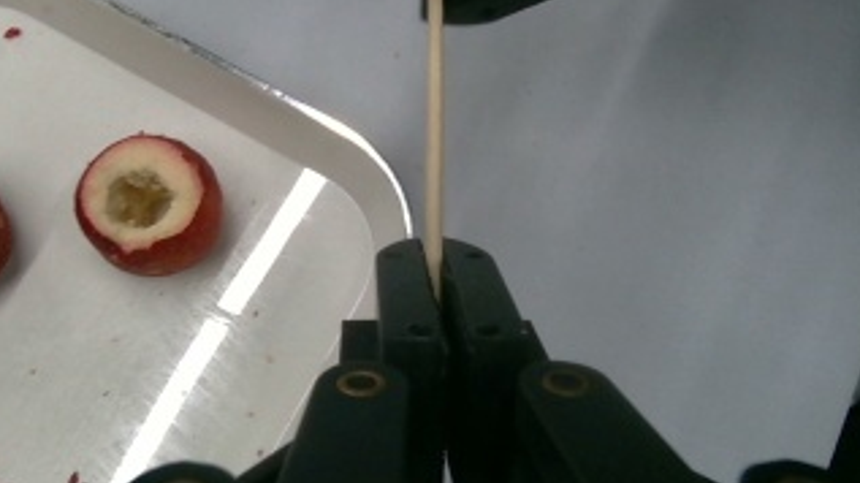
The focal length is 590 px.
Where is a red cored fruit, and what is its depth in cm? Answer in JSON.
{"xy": [147, 199], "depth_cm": 12.9}
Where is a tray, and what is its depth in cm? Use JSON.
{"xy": [80, 375], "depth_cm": 13.5}
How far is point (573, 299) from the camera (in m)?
0.15
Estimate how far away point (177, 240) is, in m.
0.12
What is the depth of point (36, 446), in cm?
13.2
